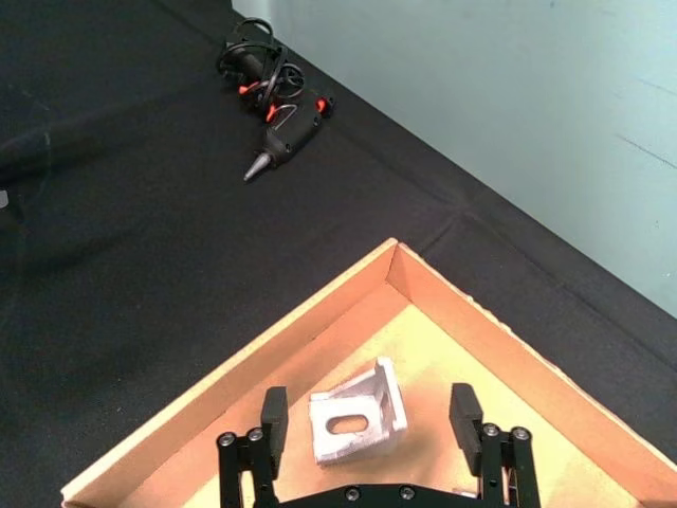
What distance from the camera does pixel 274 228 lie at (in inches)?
11.80

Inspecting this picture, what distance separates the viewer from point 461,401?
0.150m

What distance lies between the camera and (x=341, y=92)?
1.325 feet

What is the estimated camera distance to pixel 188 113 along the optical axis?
1.189 ft

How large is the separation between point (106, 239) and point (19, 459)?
5.29 inches

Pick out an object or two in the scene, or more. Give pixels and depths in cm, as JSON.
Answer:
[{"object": "silver angle iron", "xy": [354, 429], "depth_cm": 22.4}]

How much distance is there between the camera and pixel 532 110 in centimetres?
56.4

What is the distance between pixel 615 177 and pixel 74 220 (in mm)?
594

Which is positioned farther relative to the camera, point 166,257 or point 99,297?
point 166,257

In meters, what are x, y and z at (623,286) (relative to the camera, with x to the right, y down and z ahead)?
(0.208, 0.023, 0.300)

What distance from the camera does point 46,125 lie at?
0.334m

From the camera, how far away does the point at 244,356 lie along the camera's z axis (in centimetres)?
20.1

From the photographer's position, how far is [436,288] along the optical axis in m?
0.247

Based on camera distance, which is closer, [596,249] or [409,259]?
[409,259]

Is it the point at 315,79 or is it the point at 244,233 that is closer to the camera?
the point at 244,233

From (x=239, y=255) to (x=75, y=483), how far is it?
15.4cm

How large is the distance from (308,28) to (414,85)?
0.914 ft

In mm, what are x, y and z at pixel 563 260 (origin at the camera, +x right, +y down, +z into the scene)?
(168, 4, 309)
